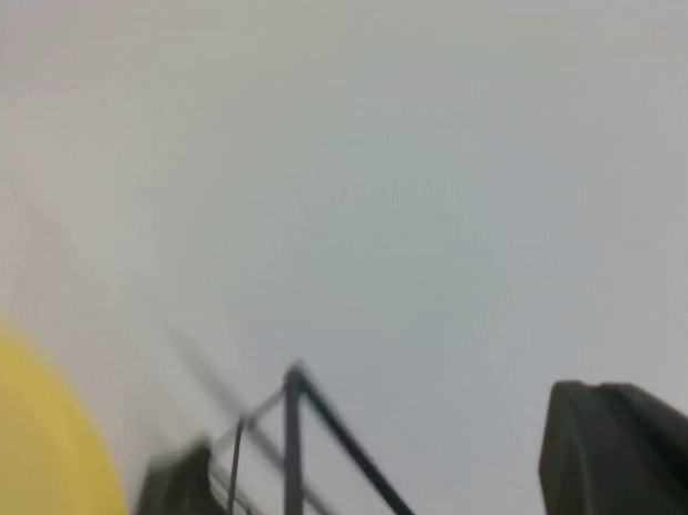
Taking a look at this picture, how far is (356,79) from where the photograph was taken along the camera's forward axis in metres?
0.547

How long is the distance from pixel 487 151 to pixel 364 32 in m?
0.138

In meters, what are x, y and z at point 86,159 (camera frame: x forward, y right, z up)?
(0.559, -0.211, 0.080)

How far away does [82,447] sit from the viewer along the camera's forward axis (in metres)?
0.436

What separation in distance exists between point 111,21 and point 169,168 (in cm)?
11.9

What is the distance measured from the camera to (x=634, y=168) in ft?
1.875

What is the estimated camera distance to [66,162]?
560 millimetres

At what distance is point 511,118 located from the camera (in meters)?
0.558

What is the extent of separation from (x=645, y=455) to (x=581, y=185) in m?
0.522

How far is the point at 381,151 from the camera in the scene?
0.560 meters

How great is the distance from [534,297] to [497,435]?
0.133m

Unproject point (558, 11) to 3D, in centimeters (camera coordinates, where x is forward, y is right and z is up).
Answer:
(54.3, 16.9, 19.4)

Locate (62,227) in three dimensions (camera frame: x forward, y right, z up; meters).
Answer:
(0.573, -0.236, 0.025)

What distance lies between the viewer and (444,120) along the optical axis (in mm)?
557

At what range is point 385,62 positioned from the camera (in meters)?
0.545

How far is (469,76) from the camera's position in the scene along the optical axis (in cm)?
55.0

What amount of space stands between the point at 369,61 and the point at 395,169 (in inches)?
3.48

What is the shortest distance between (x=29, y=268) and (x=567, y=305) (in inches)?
17.41
